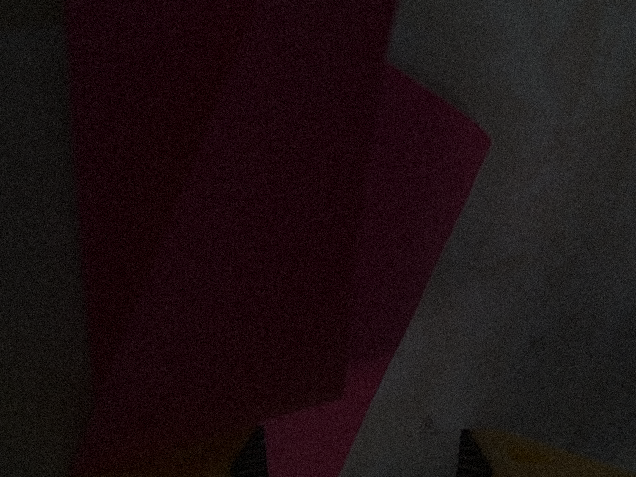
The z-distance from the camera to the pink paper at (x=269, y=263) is 79mm.
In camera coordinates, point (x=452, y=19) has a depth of 89mm.
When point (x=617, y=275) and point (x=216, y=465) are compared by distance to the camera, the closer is point (x=216, y=465).
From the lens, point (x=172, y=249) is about 69mm away.
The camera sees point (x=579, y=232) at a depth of 157mm.
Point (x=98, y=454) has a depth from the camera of 74mm.
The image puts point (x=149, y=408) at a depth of 75mm.
